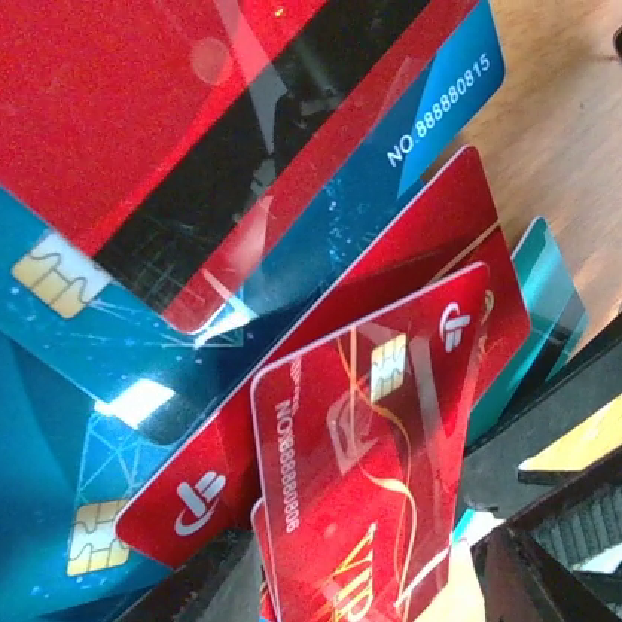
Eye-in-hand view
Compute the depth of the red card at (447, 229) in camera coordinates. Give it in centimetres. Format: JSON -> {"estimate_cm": 10.6}
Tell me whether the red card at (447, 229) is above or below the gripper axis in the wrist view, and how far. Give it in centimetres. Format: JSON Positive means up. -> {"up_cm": 4.6}
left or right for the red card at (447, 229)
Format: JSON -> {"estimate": "right"}
